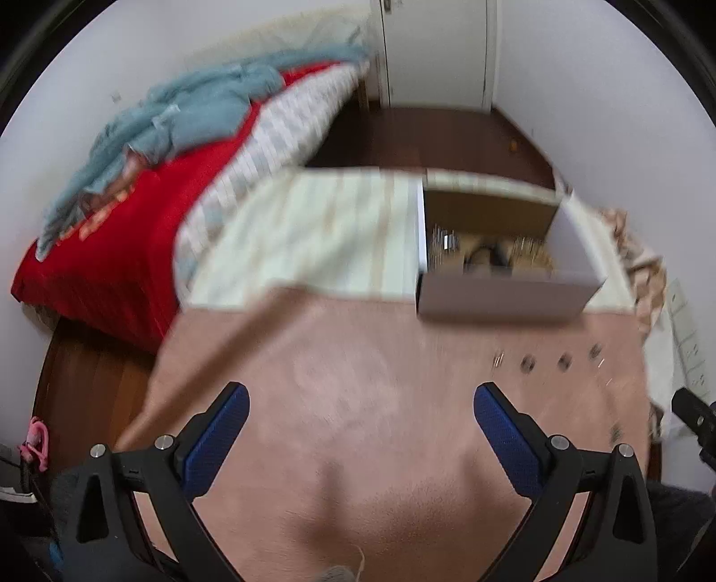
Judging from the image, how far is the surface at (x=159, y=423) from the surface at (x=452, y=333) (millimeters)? Approximately 307 mm
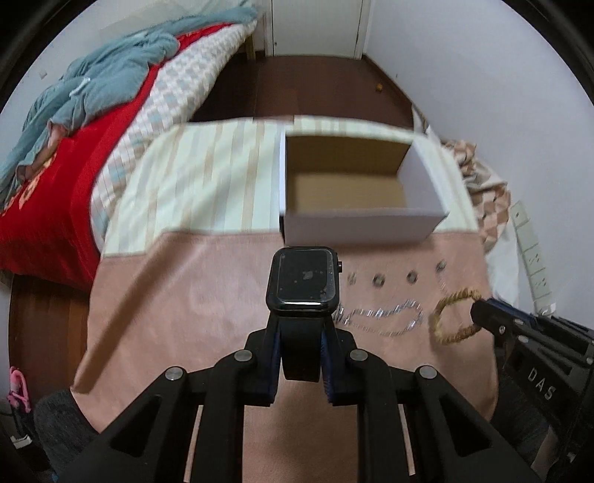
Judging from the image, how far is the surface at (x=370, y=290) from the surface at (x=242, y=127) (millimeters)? Approximately 332 mm
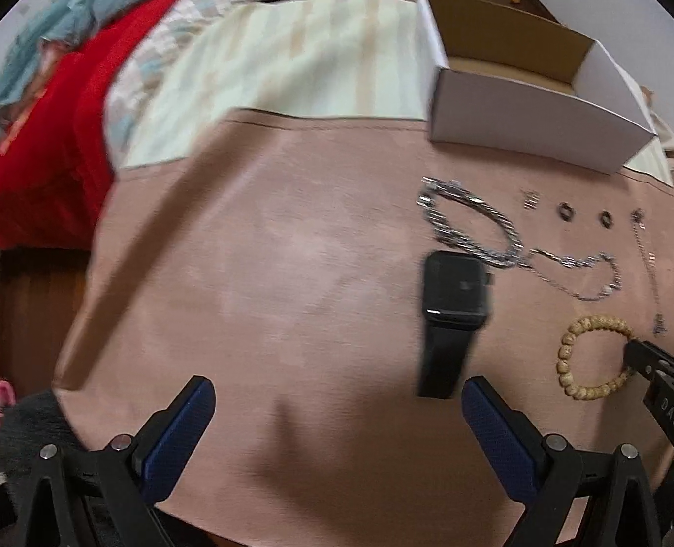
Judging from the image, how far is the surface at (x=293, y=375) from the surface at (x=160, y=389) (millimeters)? Approximately 104 mm
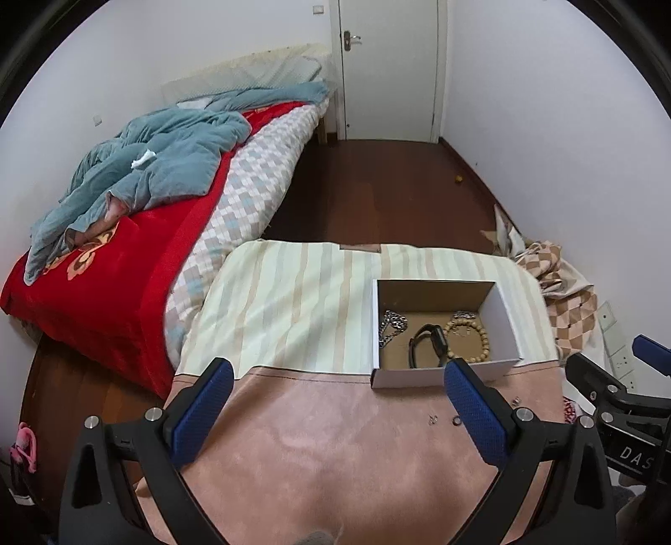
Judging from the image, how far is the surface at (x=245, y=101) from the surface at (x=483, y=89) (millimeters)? Approximately 1602 mm
